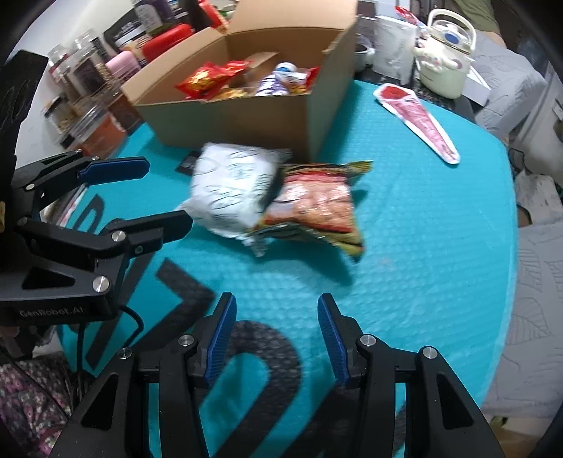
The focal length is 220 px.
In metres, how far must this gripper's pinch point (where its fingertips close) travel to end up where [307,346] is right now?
0.047

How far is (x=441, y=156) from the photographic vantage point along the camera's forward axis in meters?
0.179

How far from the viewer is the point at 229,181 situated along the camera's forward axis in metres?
0.162

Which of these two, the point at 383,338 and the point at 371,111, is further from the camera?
the point at 371,111

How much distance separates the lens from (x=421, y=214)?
165mm

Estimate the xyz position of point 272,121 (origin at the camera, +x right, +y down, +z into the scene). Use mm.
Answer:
(-3, -98, 159)

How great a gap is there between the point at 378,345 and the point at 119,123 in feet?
1.539

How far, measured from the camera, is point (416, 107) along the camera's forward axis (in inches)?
8.06

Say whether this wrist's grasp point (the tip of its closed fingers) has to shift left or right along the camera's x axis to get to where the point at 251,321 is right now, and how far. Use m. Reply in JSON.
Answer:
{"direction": "left", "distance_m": 0.021}

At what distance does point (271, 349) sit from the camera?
0.146 m

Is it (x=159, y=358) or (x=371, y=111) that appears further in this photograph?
(x=371, y=111)

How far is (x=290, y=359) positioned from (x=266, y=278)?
6.5cm

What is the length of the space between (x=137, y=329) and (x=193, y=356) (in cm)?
14.4

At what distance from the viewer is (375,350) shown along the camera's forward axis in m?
0.068

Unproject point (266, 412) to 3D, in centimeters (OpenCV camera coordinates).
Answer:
(-0.7, 12.8, 12.5)

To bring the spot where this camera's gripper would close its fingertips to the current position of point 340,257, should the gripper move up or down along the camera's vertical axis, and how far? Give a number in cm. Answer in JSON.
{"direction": "up", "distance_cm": 2.3}

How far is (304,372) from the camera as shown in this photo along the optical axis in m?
0.135

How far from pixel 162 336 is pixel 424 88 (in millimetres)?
546

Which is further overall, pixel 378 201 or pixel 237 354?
pixel 378 201

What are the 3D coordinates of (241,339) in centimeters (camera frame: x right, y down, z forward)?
(-2.7, 7.5, 15.1)

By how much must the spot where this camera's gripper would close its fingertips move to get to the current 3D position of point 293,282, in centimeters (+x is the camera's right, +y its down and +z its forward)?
(1.2, -0.4, 3.5)

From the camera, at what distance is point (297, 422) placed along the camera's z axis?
118 millimetres

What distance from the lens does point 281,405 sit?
126 millimetres

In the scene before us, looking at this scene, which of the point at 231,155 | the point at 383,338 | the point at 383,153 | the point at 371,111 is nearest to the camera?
the point at 383,338

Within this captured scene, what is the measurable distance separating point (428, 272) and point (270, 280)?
0.131m

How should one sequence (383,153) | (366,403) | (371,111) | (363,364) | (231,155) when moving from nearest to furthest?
(366,403)
(363,364)
(231,155)
(383,153)
(371,111)

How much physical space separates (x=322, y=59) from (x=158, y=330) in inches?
16.87
